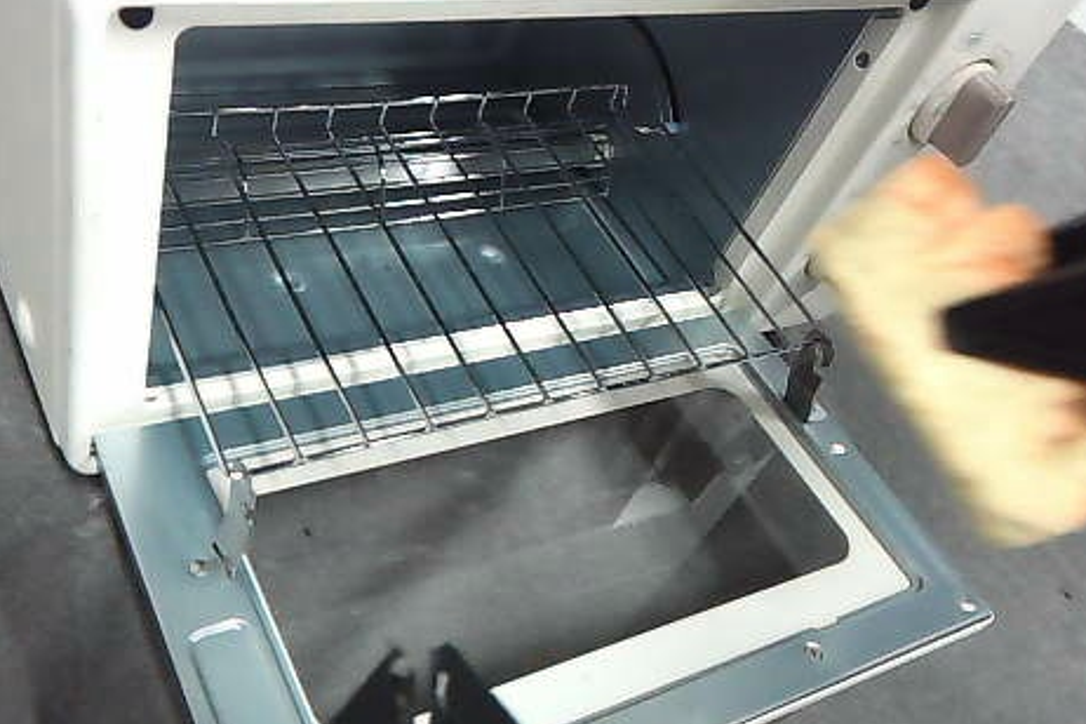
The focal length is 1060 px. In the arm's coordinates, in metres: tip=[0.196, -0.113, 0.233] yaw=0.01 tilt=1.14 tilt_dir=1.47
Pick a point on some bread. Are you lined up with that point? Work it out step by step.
Bread: at (983, 389)
Where the gripper would land, going straight down: below the picture
Error right in the picture ≈ 0.127 m
Error up in the picture ≈ 0.092 m
Picture right, in the arm's axes = (cos(yaw), sin(yaw)) = (cos(0.01), sin(0.01)) = (1.000, 0.010)
Picture up, in the arm's axes = (-sin(yaw), cos(yaw)) = (-0.010, 1.000)
Move = error right × picture right + error up × picture up = 0.127 × (1.000, 0.010) + 0.092 × (-0.010, 1.000) = (0.126, 0.093) m
Target = tip + move = (0.196, -0.113) + (0.126, 0.093) = (0.322, -0.020) m
Length of the move = √(0.126² + 0.093²) = 0.157 m
Lined up (within 0.02 m)? 0.157 ≥ 0.02, so no
